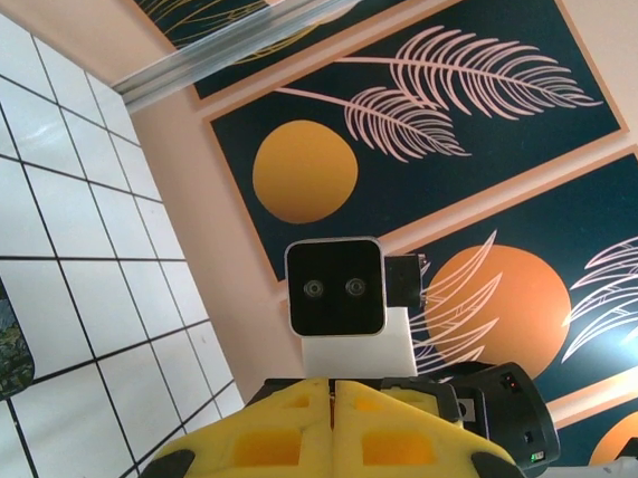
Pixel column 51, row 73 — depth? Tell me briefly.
Seen from the camera, pixel column 51, row 73 lies at a depth of 21.3 inches.

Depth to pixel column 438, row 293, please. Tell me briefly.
Measured from the camera, pixel column 438, row 293 is 28.2 inches away.

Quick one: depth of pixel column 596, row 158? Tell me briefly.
The camera sees pixel column 596, row 158 at a depth of 27.4 inches.

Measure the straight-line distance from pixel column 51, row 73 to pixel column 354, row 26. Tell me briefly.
The Euclidean distance from pixel column 51, row 73 to pixel column 354, row 26 measures 18.6 inches.

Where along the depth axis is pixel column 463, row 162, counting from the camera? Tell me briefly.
The depth of pixel column 463, row 162 is 28.4 inches.

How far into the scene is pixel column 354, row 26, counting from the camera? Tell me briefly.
In this image, the depth of pixel column 354, row 26 is roughly 29.7 inches.

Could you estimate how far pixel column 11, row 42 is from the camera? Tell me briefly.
Measured from the camera, pixel column 11, row 42 is 19.1 inches away.

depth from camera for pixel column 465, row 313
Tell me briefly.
The z-distance from the camera to pixel column 465, row 313 is 27.9 inches.

